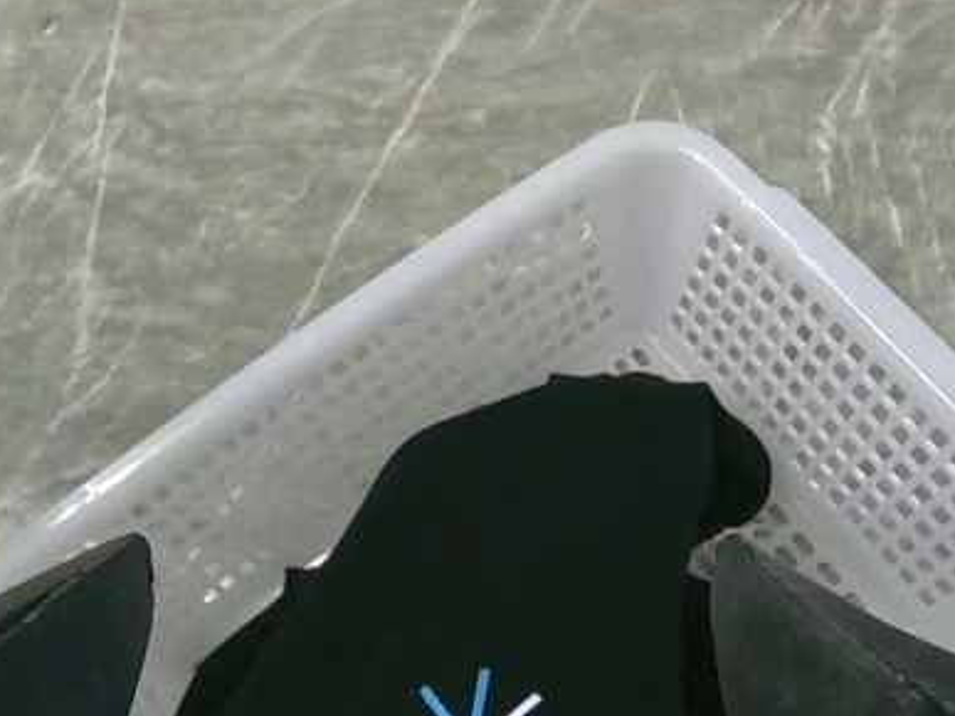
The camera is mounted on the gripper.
Q: Which way must you shift to be aligned with the basket at pixel <887, 420>: left or right?
A: Should be right.
Q: How far should the end effector advance along its axis to be level with the basket at pixel <887, 420>?
A: The basket at pixel <887, 420>: 6 inches.
